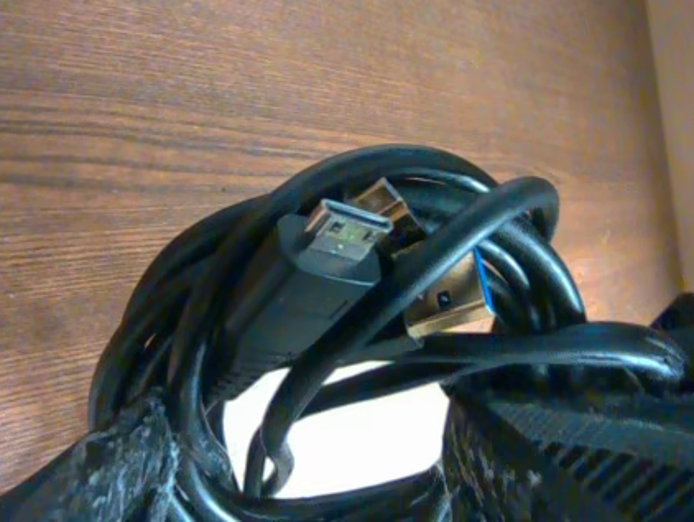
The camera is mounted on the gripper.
How much jaw opening does the black USB plug require?
Answer: 1.6 centimetres
I'd like the distance from the camera to the black USB plug.
a: 4.0 centimetres b: 7.5 centimetres
Answer: b
